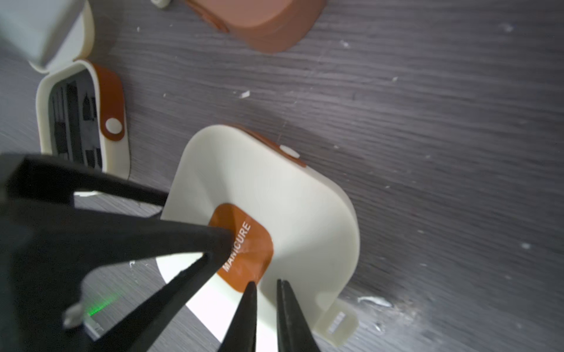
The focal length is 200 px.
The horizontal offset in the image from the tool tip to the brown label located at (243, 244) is 1.6 centimeters left.
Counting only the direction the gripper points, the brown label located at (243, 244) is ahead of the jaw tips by 1.2 centimeters.
